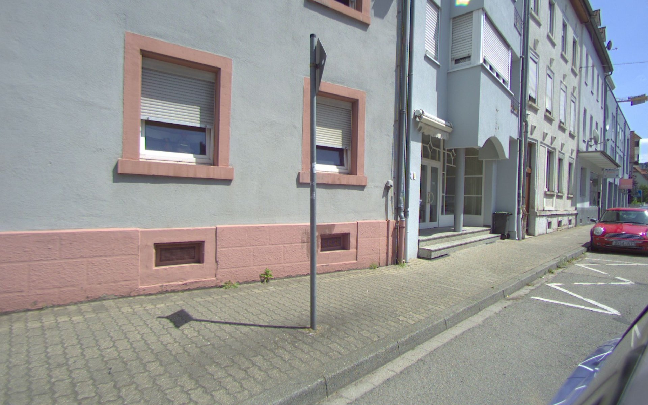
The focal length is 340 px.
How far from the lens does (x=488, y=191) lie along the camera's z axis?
12.0 m

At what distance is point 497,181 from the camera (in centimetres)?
1218

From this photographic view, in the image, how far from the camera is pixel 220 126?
4.91 meters

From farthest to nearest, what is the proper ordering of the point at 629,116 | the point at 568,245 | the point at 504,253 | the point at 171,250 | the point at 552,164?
the point at 629,116
the point at 552,164
the point at 568,245
the point at 504,253
the point at 171,250

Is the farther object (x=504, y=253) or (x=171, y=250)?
(x=504, y=253)

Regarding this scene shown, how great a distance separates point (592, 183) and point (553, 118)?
31.6ft

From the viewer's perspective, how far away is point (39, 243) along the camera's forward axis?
3726mm

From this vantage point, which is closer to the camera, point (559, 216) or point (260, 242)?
point (260, 242)

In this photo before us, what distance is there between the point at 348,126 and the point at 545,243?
8428 millimetres

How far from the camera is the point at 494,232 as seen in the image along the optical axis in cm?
1157

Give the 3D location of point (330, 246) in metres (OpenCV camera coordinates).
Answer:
(0.19, 0.84, 6.11)

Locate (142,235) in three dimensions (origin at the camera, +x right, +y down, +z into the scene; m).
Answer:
(-2.27, 0.46, 4.29)

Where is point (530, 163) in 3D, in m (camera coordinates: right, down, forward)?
(8.28, -1.33, 13.18)

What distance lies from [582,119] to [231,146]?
70.4 ft

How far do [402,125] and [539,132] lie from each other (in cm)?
976

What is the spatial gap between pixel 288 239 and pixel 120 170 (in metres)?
2.54

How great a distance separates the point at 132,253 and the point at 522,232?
12163 millimetres

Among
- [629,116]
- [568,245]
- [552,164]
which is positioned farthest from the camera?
[629,116]

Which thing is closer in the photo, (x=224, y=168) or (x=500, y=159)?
(x=224, y=168)

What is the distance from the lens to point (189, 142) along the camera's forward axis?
5.05 metres

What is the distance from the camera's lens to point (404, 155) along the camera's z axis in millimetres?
6999

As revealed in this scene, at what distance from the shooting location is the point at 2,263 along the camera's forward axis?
11.7 feet

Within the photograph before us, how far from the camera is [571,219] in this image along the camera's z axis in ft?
58.0
